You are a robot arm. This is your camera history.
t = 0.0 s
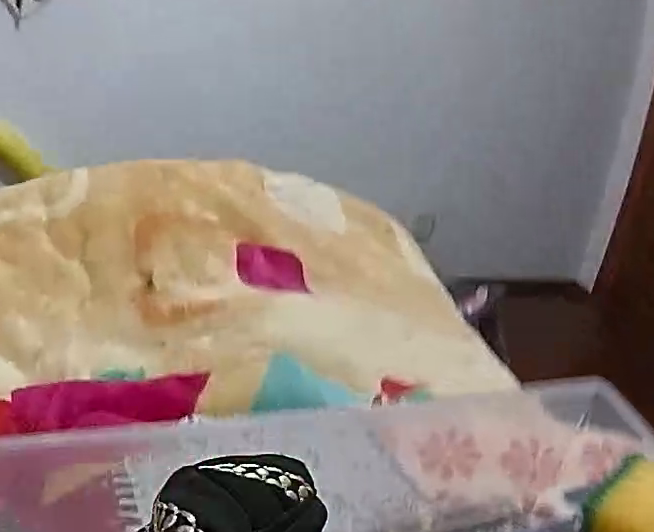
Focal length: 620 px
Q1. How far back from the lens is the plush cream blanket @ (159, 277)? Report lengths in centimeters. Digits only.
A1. 63

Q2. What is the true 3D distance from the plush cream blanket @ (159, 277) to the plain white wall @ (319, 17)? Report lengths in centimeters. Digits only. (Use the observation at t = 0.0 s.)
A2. 110

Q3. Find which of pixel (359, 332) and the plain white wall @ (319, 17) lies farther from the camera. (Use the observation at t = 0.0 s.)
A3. plain white wall @ (319, 17)

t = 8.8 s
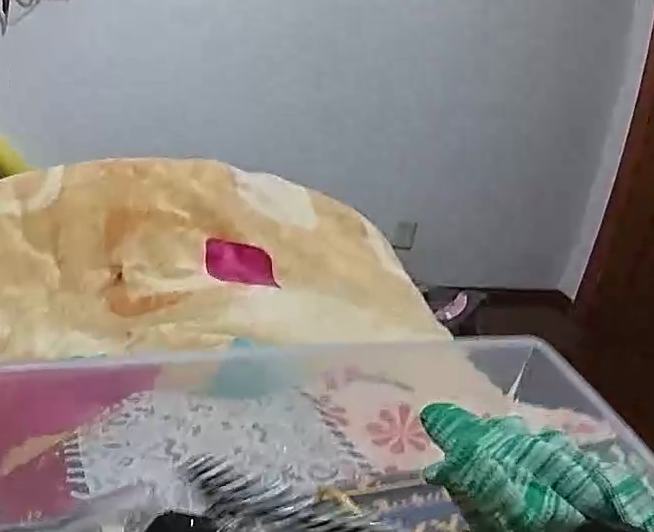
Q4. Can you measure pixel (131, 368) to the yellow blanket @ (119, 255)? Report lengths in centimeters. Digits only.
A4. 51

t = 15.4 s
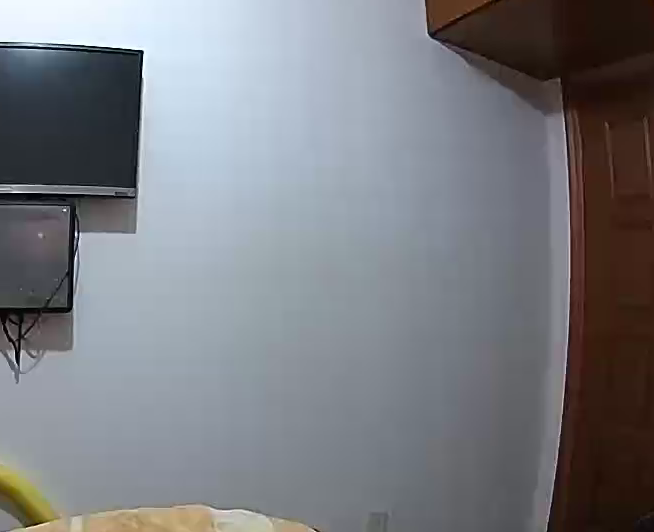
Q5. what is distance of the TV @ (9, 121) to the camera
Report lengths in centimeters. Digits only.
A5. 145

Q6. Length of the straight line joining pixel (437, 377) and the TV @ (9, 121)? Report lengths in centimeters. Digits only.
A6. 161

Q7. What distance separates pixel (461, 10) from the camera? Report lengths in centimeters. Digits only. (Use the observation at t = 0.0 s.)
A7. 166

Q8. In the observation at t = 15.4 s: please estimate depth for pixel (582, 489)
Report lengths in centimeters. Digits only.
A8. 222

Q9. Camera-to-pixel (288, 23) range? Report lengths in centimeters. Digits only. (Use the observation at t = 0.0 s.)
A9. 147

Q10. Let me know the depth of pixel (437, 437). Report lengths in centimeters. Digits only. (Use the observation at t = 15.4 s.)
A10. 215

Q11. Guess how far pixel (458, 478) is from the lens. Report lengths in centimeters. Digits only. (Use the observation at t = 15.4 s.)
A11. 220

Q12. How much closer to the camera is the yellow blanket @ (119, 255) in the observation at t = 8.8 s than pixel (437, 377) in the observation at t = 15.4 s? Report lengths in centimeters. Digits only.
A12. 150

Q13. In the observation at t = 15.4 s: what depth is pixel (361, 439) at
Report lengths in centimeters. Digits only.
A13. 199

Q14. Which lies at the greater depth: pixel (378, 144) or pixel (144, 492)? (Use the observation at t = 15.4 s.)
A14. pixel (378, 144)

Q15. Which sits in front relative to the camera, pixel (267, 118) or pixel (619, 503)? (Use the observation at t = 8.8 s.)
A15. pixel (619, 503)

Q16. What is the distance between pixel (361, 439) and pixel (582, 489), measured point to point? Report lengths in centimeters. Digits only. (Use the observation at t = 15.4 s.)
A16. 101

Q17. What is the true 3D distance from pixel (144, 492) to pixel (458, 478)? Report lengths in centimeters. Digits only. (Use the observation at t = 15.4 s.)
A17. 120

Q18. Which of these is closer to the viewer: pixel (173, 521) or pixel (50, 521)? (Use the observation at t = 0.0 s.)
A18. pixel (173, 521)

